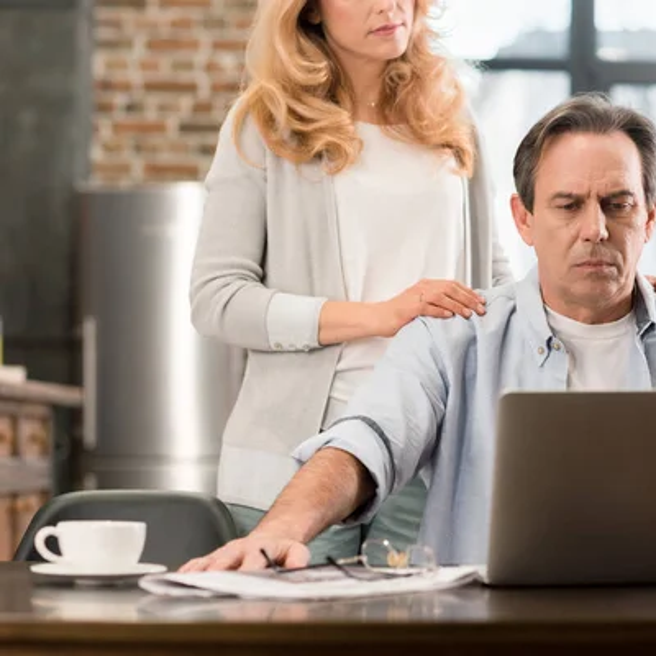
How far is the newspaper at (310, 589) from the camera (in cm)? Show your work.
Edges: (138, 585), (480, 578)
True size ≈ 34.0 cm
Size in the image = √((480 - 138)² + (585 - 578)²) = 342 px
Focal length ≈ 2450 px
Distance = focal length · true size / size in the image = 2450 · 34.0 / 342 = 243.6 cm
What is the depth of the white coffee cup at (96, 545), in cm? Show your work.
Edges: (33, 542), (144, 545)
True size ≈ 11.8 cm
Size in the image = √((144 - 33)² + (545 - 542)²) = 111 px
Distance = focal length · true size / size in the image = 2450 · 11.8 / 111 = 260.5 cm
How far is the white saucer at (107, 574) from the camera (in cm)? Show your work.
Edges: (30, 571), (167, 570)
True size ≈ 14.3 cm
Size in the image = √((167 - 30)² + (571 - 570)²) = 137 px
Distance = focal length · true size / size in the image = 2450 · 14.3 / 137 = 255.7 cm
